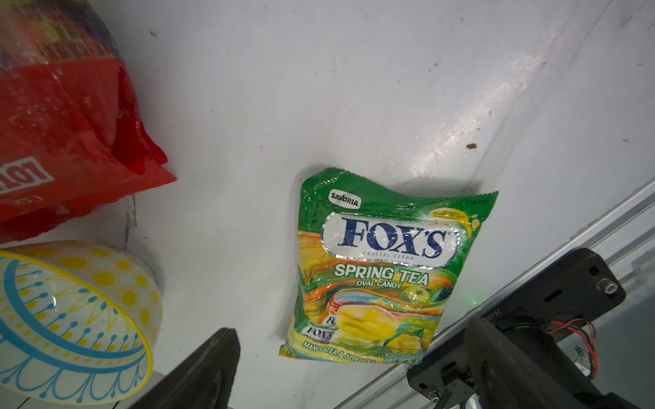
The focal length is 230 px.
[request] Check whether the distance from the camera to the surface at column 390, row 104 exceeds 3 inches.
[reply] Yes.
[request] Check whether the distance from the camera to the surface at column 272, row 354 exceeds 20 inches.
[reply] No.
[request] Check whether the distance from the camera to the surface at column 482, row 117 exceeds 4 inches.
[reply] Yes.
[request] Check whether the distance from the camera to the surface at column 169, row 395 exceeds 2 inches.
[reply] Yes.
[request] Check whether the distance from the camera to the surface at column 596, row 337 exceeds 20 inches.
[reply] No.
